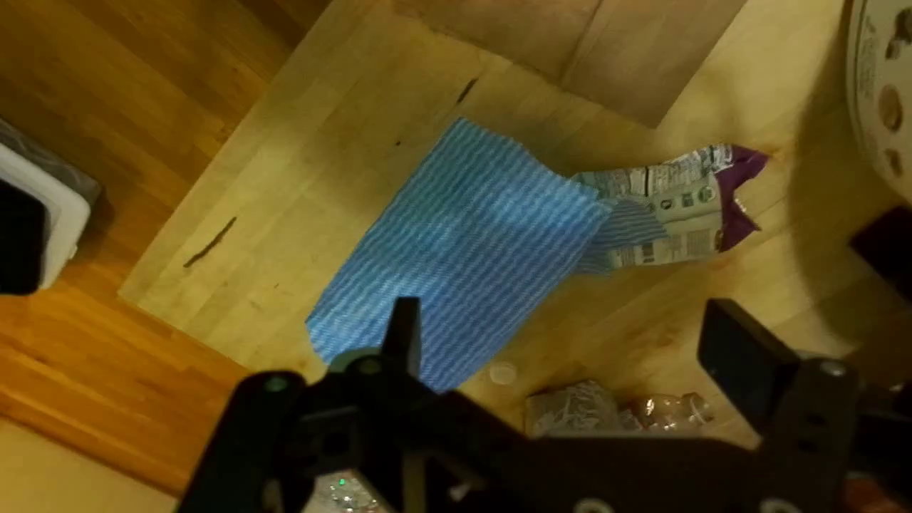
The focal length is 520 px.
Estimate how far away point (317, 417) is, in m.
0.109
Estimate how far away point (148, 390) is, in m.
2.016
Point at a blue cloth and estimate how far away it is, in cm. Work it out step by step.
Position in the image: (482, 232)
Edges: (382, 214), (520, 323)
Apparent size = √((520 − 382)² + (323 − 214)²) = 176 px
Actual size ≈ 11.0 cm
Distance from the camera = focal length × actual size / apparent size = 520 × 11.0 / 176 = 32.5 cm
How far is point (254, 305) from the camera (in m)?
0.503
